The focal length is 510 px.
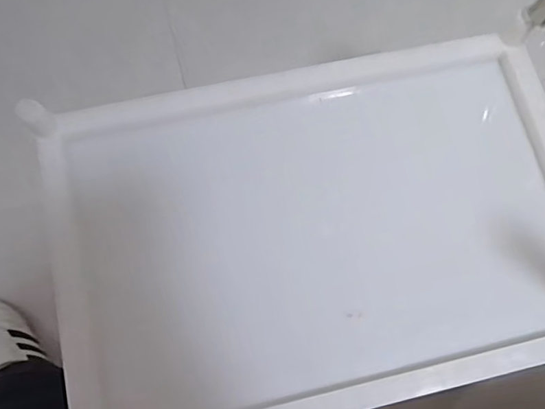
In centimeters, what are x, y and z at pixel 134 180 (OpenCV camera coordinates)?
(-11.5, -1.9, 44.1)

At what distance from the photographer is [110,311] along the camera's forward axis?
40.9 cm

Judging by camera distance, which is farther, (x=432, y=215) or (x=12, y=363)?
(x=12, y=363)

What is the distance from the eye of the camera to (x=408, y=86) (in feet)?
1.469

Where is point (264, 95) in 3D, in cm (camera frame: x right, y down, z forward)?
(-0.5, -9.5, 45.6)

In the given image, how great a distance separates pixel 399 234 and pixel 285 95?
0.159m

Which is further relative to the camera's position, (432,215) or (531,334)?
(432,215)

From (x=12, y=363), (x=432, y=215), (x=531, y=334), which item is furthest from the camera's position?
(x=12, y=363)

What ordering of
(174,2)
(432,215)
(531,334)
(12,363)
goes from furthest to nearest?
(174,2)
(12,363)
(432,215)
(531,334)

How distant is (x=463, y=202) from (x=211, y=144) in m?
0.226

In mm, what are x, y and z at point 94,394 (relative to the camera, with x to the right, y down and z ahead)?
(-131, 142, 380)

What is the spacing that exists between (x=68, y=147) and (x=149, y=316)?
15.7cm

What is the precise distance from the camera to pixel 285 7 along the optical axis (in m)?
1.109

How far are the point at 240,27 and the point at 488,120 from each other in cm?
72.9

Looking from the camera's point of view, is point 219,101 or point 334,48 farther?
point 334,48

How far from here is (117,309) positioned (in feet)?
1.350

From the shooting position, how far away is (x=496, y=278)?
41.6cm

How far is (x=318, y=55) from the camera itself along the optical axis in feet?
3.521

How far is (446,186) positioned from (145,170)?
10.26 inches

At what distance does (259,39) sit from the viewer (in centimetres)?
106.3

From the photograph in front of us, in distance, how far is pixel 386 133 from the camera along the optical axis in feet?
1.469

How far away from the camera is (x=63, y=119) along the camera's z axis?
44.6 cm

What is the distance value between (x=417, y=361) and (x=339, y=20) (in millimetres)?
873
